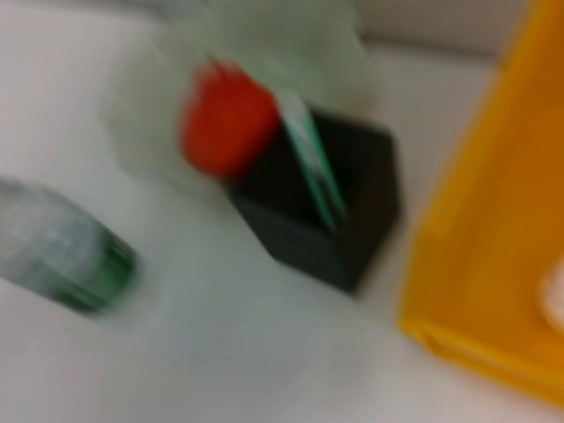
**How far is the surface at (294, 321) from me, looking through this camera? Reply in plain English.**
It's about 36.1 cm away.

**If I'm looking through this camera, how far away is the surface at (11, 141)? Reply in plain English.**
54.5 cm from the camera.

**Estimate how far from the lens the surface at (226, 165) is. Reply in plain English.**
Roughly 39.0 cm.

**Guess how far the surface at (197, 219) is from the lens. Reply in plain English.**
Maybe 42.6 cm.

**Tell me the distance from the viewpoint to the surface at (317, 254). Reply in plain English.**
30.9 cm.

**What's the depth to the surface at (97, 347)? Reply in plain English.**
Close to 39.1 cm.

